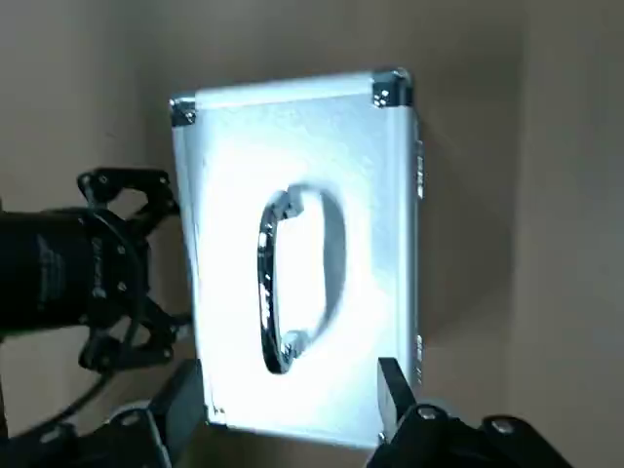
Where does the chrome handle sit, left or right, with respect to the gripper?
Answer: left
In the end effector frame, what up/down move lines me up with the metal box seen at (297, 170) (millimeters)? Number only. Positive means down.
Answer: -85
fingertips to the metal box, forward component along the gripper's axis only (millimeters)? Number only.
Answer: 84
Give the along-axis distance from the fingertip plane to the chrome handle. (Unit: millimeters) Number only.
Answer: 57
